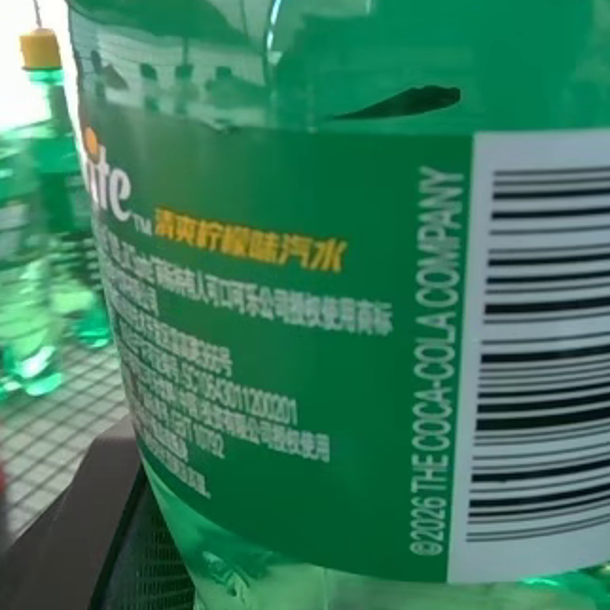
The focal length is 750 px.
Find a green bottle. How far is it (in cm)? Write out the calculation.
Pixel: (78, 302)
Opposite edges: (28, 35), (88, 345)
Apparent size = √((88 - 28)² + (345 - 35)²) = 316 px
Real size ≈ 15.2 cm
Distance = focal length × real size / apparent size = 750 × 15.2 / 316 = 36.1 cm
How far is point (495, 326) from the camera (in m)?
0.052
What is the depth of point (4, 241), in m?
0.310
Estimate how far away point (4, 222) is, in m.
0.307
